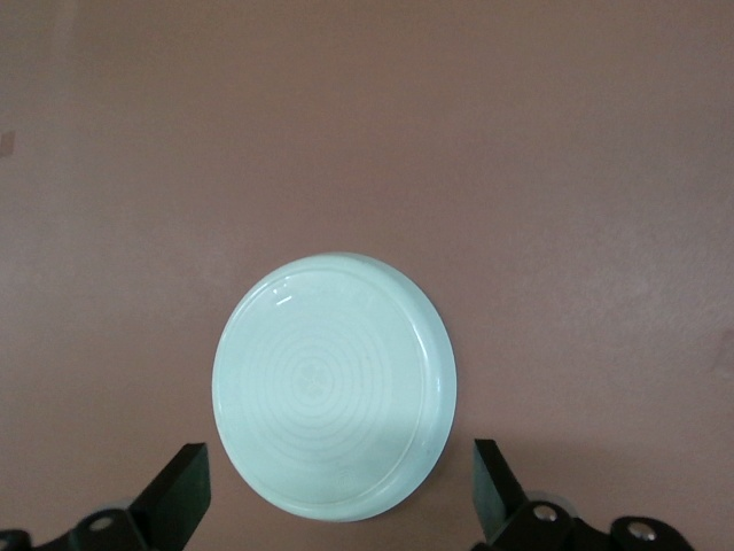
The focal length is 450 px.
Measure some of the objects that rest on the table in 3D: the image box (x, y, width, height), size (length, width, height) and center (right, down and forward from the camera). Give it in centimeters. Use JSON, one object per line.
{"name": "light blue plate", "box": [212, 254, 244, 267], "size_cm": [16.4, 16.0, 2.9], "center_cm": [-2.6, 7.0, 29.1]}

